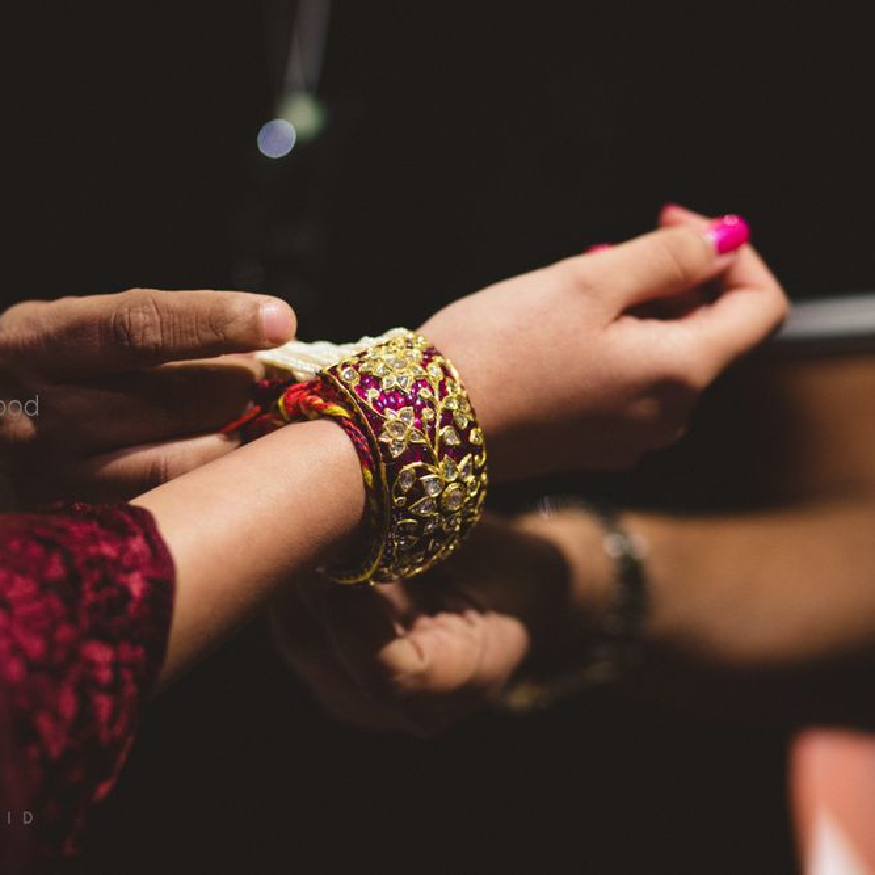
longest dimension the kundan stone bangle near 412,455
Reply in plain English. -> It's about 2.6 inches long.
